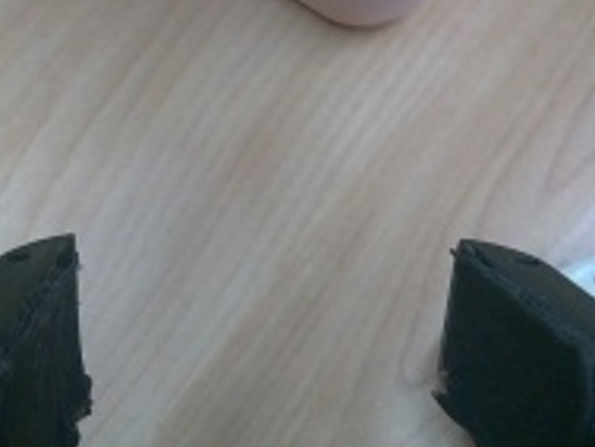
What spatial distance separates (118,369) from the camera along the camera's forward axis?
18.0 cm

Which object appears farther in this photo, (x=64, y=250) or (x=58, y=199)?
(x=58, y=199)

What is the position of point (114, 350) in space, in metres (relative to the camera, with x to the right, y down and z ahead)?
(-0.050, 0.035, 0.182)

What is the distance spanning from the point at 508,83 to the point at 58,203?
136 mm

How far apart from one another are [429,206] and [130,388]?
0.097 meters

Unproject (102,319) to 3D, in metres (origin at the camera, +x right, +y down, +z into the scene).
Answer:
(-0.055, 0.027, 0.185)

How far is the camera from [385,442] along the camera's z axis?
17.7 cm

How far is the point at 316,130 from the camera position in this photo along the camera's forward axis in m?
0.205

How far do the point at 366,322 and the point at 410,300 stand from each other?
0.013 meters

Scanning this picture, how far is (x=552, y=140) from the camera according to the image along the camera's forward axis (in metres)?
0.205

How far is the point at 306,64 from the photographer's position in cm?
21.2

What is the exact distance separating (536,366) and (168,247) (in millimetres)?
125

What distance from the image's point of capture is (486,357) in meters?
0.096

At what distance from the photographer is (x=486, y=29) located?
8.52 inches

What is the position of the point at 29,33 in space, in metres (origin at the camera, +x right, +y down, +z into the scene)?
(-0.086, -0.061, 0.214)

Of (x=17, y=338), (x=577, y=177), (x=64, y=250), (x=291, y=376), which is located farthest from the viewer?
(x=577, y=177)

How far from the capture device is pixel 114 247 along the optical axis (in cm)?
19.2

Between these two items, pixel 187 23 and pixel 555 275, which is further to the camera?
pixel 187 23

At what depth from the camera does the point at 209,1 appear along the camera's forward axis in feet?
0.715

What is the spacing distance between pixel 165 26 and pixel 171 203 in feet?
0.194

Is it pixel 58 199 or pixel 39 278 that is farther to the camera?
pixel 58 199

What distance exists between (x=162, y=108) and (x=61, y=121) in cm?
3.1

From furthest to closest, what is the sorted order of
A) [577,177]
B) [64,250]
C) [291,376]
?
[577,177] > [291,376] > [64,250]
